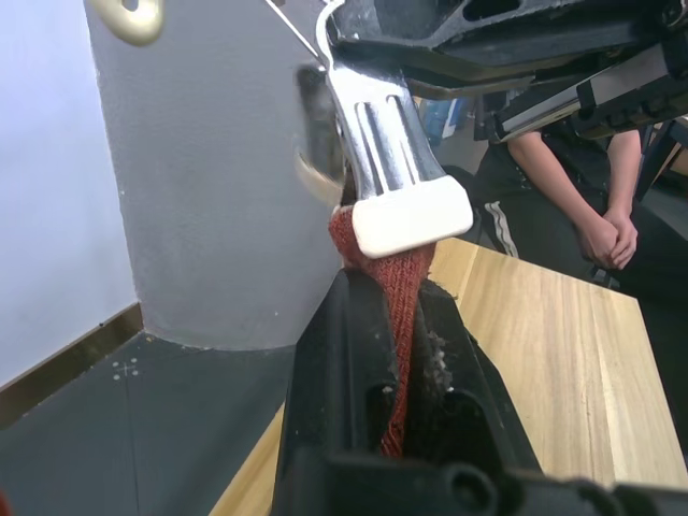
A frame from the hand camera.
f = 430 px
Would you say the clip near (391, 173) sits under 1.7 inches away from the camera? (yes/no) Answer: no
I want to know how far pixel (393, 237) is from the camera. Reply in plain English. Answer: From the look of it, pixel (393, 237) is 2.8 inches from the camera.
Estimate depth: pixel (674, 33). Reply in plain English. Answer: Along the camera's viewing axis, pixel (674, 33) is 3.6 inches out.
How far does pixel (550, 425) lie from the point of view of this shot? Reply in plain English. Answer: Pixel (550, 425) appears at a camera distance of 12.1 inches.
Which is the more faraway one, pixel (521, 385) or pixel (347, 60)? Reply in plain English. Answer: Given pixel (521, 385) and pixel (347, 60), the farther one from the lens is pixel (521, 385).
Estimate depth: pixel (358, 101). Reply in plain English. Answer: Pixel (358, 101) appears at a camera distance of 3.1 inches.
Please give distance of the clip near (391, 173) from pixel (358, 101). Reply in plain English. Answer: Taking depth into account, the clip near (391, 173) and pixel (358, 101) are 0.6 inches apart.
